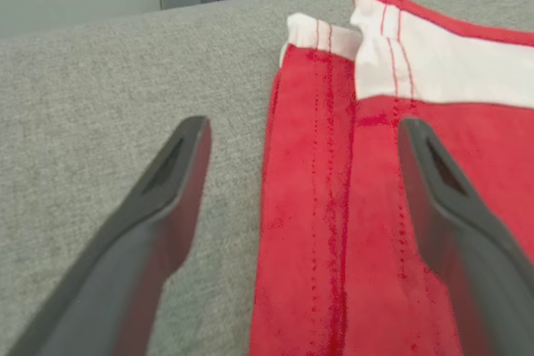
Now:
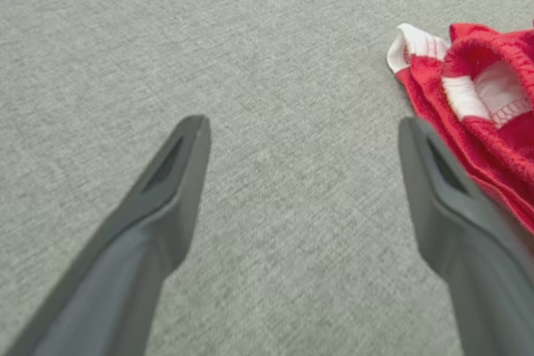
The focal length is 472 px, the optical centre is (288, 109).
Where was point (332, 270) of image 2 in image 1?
out of view
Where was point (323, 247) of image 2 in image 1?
out of view
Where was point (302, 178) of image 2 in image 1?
out of view
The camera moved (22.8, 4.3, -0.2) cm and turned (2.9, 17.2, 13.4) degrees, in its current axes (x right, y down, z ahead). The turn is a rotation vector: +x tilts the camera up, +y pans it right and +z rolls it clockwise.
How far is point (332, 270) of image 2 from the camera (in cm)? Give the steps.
Same point in image 1: out of view, so can't triangulate
Estimated depth ≈ 13.2 cm
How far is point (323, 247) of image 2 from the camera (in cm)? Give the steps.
Same point in image 1: out of view, so can't triangulate
Estimated depth ≈ 13.8 cm
